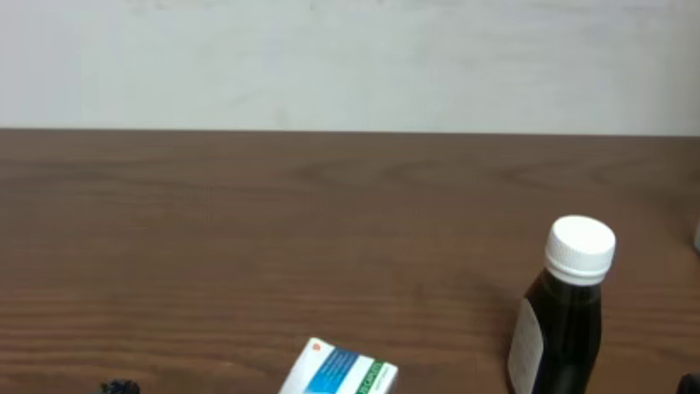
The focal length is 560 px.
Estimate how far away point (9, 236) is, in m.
0.432
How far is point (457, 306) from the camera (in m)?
0.382
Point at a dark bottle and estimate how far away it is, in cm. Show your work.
Position in the image: (556, 336)
Endpoints: (521, 311), (600, 330)
Size in the image = √((600 − 521)² + (330 − 311)²) = 81 px
Physical size ≈ 3.9 cm
Depth = focal length × physical size ÷ size in the image = 560 × 3.9 ÷ 81 = 27.0 cm
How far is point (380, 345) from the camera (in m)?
0.347
